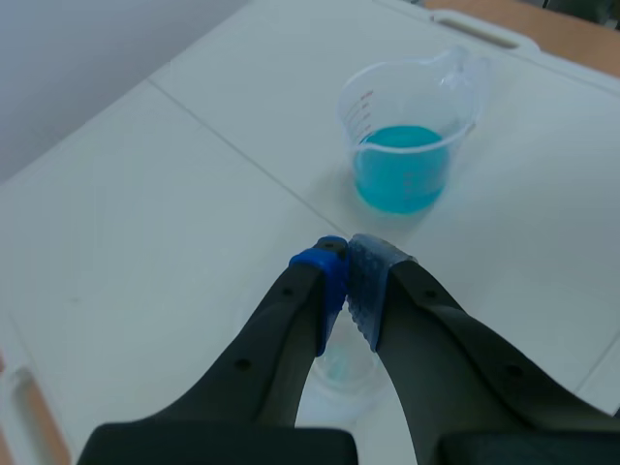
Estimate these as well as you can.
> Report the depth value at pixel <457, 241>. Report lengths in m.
0.291 m.
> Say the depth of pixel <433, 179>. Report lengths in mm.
Around 279 mm.
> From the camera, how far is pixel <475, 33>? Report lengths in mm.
That's 412 mm.
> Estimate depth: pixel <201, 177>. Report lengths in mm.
Pixel <201, 177> sits about 372 mm away.
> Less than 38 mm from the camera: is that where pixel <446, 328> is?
no
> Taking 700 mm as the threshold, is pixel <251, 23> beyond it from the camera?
no
